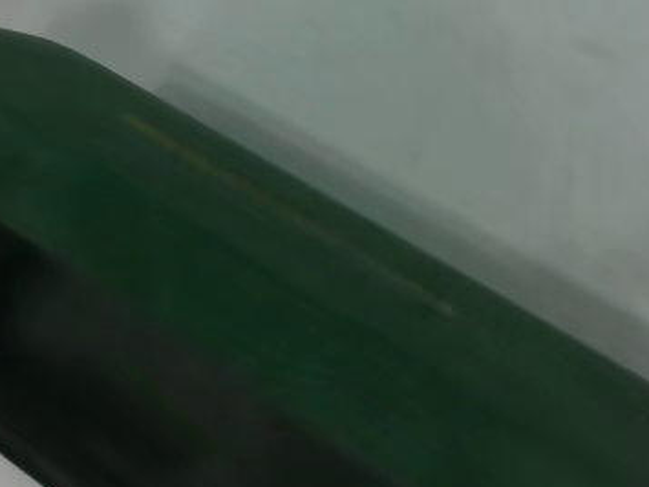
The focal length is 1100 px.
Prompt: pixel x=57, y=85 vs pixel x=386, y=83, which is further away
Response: Pixel x=386, y=83.

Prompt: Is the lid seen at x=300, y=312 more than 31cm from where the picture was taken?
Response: No.

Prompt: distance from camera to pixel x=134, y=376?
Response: 23.3cm.

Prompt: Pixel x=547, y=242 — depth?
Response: 21.9cm.

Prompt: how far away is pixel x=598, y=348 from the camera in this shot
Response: 21.2cm.

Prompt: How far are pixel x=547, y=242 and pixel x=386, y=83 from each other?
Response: 4.9cm.

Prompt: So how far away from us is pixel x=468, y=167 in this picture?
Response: 22.6cm.

